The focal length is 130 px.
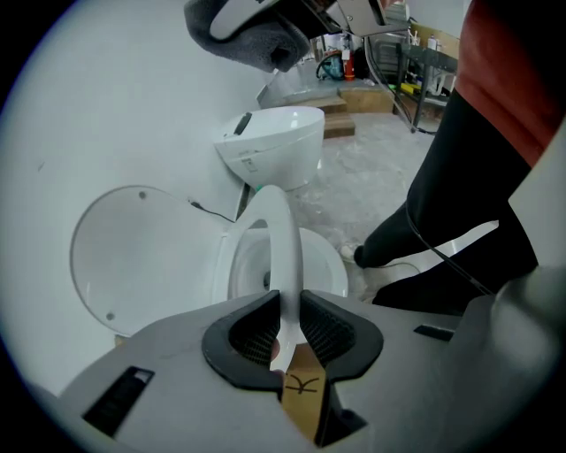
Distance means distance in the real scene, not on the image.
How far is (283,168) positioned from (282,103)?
1339mm

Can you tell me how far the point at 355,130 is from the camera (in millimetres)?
1081

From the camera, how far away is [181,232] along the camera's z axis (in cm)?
31.0

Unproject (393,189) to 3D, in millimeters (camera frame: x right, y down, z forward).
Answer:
(747, -246, 761)

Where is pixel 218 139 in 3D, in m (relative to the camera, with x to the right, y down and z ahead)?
(-0.389, -0.506, 0.659)

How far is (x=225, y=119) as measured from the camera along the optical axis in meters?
0.814

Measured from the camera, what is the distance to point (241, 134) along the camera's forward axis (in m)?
0.620

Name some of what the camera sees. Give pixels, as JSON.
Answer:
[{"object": "bowl", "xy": [318, 265]}]

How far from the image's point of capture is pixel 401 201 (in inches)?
28.02

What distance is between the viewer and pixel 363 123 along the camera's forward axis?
3.607 ft

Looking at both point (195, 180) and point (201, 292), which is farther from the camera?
point (195, 180)

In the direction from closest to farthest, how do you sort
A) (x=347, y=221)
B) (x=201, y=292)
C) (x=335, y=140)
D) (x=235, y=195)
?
(x=201, y=292) < (x=347, y=221) < (x=235, y=195) < (x=335, y=140)

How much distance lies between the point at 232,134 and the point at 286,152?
0.316 m

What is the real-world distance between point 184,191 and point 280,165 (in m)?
0.538

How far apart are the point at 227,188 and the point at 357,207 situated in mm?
874

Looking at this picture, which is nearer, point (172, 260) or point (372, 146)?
point (172, 260)

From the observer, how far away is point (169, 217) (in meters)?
0.277

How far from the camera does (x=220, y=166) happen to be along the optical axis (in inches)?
31.14
